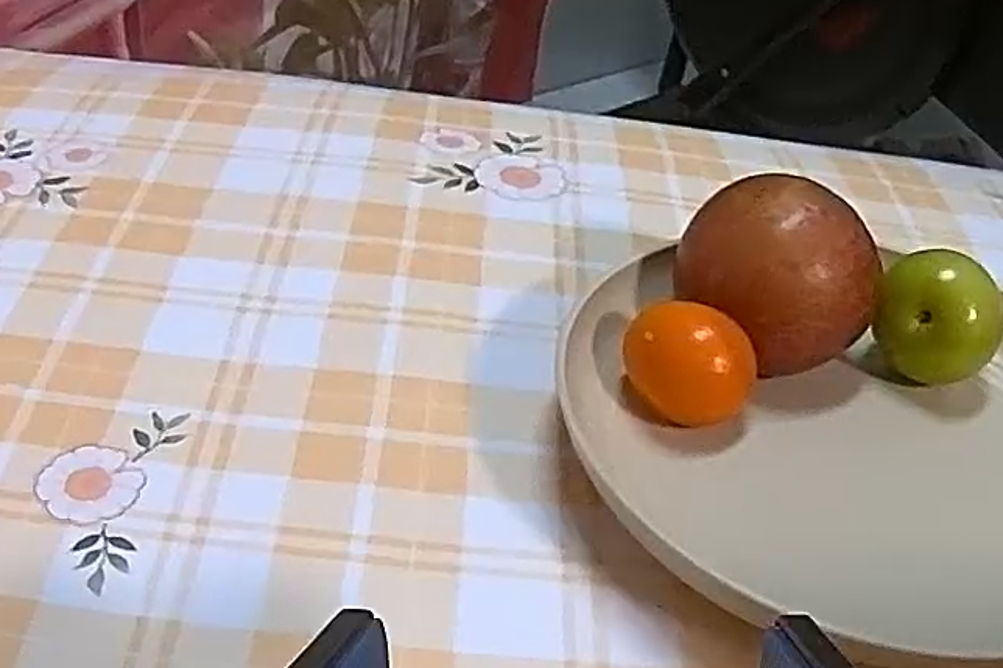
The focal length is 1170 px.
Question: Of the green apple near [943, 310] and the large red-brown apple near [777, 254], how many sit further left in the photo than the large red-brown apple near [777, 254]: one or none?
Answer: none

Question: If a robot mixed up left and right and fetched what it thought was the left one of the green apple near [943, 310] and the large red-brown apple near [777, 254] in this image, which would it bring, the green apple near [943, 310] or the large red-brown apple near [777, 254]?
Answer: the green apple

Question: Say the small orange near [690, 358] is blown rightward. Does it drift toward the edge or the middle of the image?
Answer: the edge

